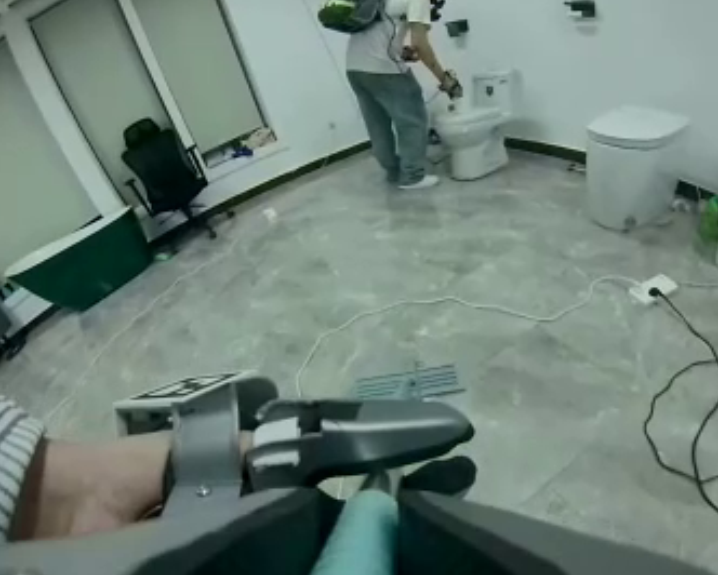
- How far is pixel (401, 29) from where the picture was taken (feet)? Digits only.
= 5.4
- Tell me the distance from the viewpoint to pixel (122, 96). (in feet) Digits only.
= 8.1
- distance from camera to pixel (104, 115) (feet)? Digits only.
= 8.1
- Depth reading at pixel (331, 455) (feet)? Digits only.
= 0.5
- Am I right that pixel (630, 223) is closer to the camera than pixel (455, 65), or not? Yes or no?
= Yes
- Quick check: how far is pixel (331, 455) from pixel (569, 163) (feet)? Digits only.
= 9.0
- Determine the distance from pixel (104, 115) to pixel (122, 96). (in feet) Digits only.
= 0.8
